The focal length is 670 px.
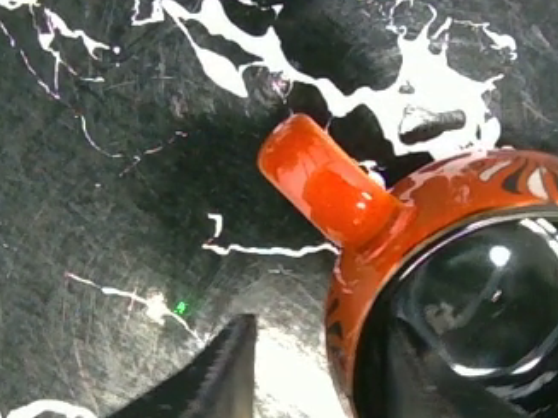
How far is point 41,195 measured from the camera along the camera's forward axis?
0.186 metres

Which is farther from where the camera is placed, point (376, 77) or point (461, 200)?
point (376, 77)

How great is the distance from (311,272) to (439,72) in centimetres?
6.3

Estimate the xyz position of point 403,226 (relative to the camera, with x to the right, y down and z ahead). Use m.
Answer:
(0.025, 0.003, 0.131)

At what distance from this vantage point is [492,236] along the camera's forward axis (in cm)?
16.2

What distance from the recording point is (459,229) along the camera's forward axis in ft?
0.402

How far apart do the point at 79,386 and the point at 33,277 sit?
3.5cm

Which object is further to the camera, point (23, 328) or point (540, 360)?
point (23, 328)

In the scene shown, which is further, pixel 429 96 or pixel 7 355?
pixel 7 355

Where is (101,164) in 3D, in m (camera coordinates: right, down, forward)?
(-0.047, -0.012, 0.183)

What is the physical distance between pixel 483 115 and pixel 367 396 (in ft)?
0.272

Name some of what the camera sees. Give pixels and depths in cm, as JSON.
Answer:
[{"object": "glossy red cup", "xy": [362, 217], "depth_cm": 13.5}]

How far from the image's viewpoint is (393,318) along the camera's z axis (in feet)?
0.445

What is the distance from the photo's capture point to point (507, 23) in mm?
168

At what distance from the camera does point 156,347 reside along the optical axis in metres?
0.193

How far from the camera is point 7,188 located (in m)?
0.186

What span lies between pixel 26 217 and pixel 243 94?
0.225ft

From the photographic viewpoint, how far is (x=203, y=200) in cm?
18.3
